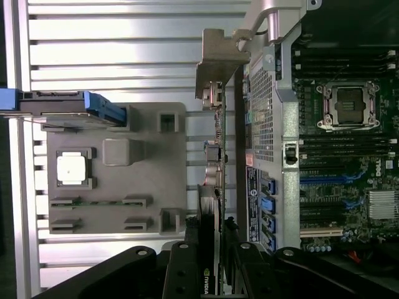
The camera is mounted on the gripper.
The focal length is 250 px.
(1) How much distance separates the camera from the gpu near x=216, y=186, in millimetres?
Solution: 152 mm.
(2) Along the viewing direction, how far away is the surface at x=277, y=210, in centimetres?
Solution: 25.1 cm.
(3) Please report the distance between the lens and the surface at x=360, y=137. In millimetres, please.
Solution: 386 mm.
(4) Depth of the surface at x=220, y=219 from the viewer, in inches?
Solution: 5.3 in.
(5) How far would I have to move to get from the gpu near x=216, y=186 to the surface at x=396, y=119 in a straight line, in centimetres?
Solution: 39.5 cm.
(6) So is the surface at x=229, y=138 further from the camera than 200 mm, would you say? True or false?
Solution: True.
